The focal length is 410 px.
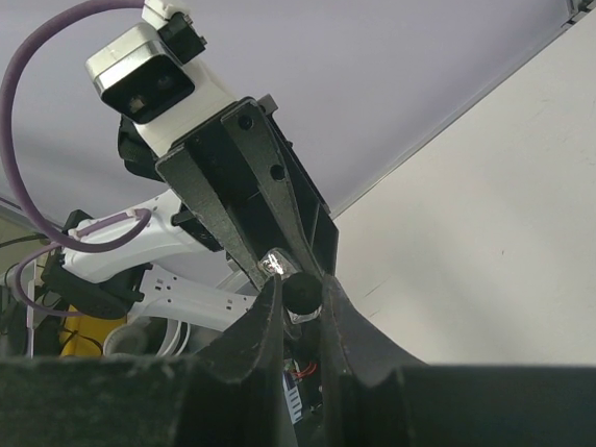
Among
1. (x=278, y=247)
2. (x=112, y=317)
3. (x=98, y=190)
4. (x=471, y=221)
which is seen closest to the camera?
(x=278, y=247)

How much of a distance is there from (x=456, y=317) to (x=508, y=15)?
22.46 inches

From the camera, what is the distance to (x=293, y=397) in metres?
0.70

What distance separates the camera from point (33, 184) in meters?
0.73

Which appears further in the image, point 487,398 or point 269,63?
point 269,63

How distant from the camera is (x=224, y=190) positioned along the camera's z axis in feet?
0.77

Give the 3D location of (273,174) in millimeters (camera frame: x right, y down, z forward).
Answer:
(-13, -27, 223)

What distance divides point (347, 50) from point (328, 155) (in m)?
0.21

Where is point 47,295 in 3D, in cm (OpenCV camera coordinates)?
(-39.8, 11.4, 64.7)

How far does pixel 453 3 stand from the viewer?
0.71 metres

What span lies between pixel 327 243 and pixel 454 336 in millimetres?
424

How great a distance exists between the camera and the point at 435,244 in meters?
0.68

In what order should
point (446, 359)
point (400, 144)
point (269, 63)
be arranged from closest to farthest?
point (446, 359) → point (269, 63) → point (400, 144)

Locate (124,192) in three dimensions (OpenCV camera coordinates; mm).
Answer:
(-330, -59, 783)

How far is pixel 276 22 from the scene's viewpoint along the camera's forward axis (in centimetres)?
66.6

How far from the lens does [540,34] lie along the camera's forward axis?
78.7cm

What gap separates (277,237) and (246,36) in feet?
1.79

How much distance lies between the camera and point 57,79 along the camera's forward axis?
2.089 ft

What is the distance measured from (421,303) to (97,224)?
0.47m

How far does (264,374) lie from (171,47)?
19.9 cm

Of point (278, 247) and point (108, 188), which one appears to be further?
point (108, 188)

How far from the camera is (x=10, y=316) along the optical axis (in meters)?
0.69

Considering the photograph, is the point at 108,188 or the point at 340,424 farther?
the point at 108,188
